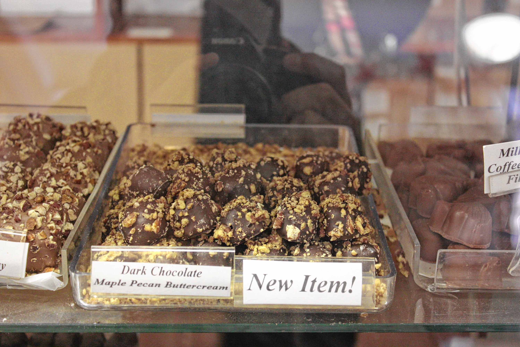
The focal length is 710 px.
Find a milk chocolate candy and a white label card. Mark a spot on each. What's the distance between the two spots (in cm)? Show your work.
Milk chocolate candy: at (472, 271), depth ≈ 44.5 cm
White label card: at (160, 279), depth ≈ 42.1 cm
Offset in the image plane ≈ 19.1 cm
Depth offset = 44.5 - 42.1 = 2.4 cm
Straight-line distance = √(offset in the image plane² + depth offset²) = √(19.1² + 2.4²) = 19.3 cm
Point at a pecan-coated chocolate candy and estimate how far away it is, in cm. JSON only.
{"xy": [66, 177], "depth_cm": 50.4}
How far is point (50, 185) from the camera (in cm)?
49.3
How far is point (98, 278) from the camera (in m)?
0.421
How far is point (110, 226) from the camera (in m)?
0.478
